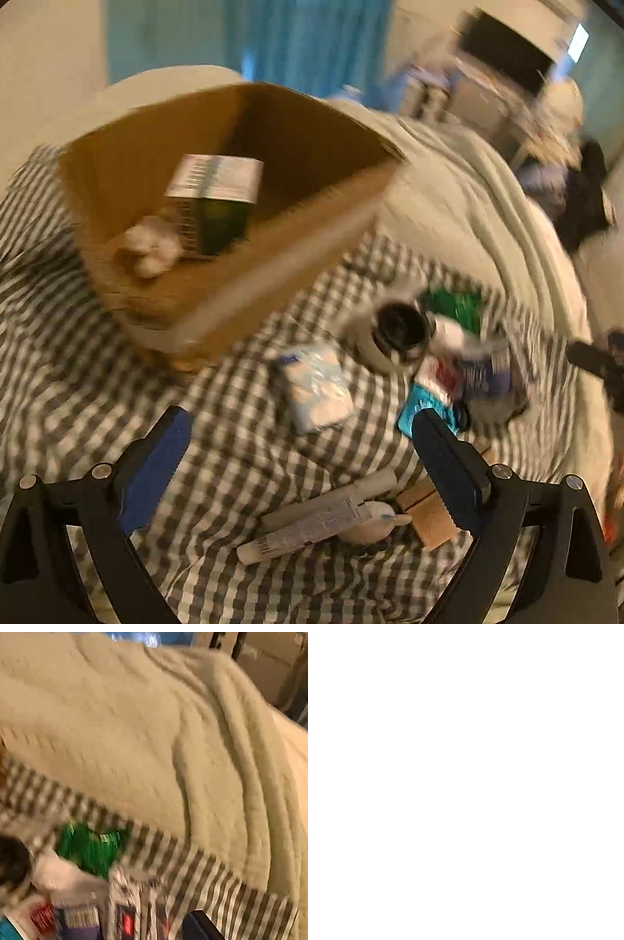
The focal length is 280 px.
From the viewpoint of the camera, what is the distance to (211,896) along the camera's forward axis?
31.2 centimetres

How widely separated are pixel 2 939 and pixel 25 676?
490 millimetres

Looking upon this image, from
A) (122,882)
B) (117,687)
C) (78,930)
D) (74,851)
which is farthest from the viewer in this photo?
(117,687)

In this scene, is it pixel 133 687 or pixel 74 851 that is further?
pixel 133 687

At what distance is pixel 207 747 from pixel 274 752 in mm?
130

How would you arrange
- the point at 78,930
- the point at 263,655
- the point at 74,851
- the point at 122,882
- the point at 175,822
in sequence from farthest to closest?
the point at 263,655
the point at 175,822
the point at 74,851
the point at 122,882
the point at 78,930

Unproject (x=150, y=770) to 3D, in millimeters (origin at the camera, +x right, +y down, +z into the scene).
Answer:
(-4, -22, 391)

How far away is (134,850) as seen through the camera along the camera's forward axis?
1.064ft

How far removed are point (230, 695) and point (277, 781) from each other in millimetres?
203

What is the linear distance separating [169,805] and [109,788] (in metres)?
0.082

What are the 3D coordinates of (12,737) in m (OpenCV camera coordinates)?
(-0.199, -0.076, 0.359)

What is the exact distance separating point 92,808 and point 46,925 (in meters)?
0.151

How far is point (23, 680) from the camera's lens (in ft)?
1.587

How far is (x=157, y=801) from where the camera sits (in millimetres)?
358

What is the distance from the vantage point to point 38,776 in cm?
33.6

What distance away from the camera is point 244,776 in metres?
0.433

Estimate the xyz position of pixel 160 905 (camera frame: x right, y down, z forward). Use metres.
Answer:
(0.010, 0.113, 0.249)

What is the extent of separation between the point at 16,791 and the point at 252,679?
6.310ft

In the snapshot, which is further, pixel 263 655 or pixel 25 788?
pixel 263 655

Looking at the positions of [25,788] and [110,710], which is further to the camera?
[110,710]

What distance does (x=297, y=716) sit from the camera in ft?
6.305

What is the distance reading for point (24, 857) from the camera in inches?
10.22

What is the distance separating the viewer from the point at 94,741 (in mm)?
393
